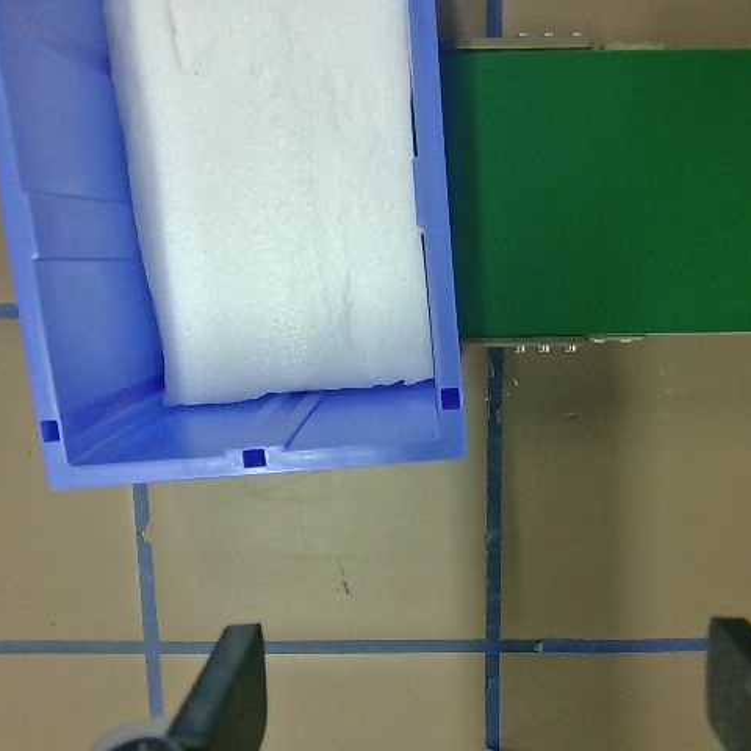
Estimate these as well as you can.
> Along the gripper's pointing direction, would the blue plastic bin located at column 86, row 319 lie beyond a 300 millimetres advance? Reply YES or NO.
NO
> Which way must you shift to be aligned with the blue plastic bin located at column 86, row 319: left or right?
Left
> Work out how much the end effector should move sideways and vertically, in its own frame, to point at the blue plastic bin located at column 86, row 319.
Left: 184 millimetres; up: 63 millimetres
